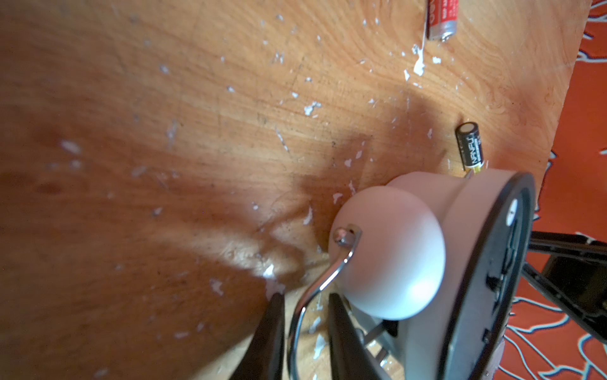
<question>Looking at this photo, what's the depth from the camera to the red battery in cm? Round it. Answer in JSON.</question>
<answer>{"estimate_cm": 12}</answer>
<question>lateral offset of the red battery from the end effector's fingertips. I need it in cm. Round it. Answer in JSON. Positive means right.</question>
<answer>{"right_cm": 8}</answer>
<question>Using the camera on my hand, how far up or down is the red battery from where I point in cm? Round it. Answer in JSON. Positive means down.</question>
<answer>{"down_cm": -11}</answer>
